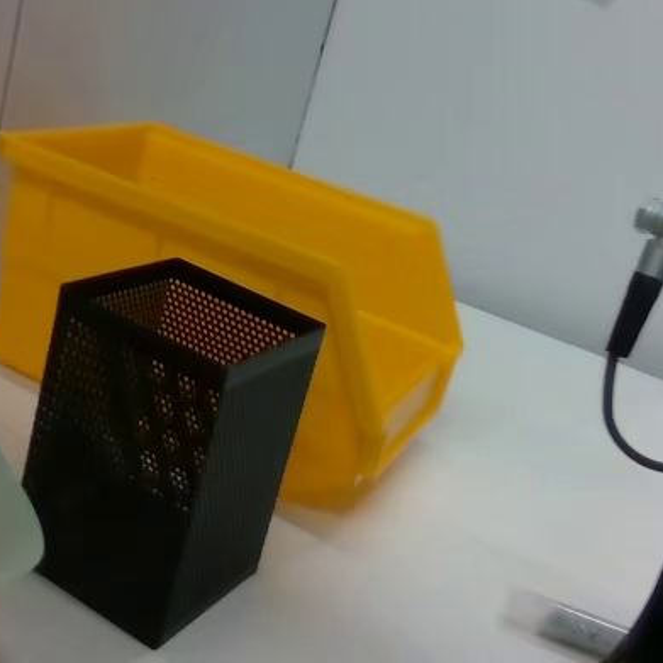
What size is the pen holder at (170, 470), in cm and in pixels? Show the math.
Real size ~ 13.4 cm
Opposite edges: (104, 617), (203, 270)
Size in pixels = sqrt((203 - 104)**2 + (617 - 270)**2) = 361 px
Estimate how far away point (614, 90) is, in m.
0.802
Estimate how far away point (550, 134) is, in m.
0.828
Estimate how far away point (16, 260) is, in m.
0.509
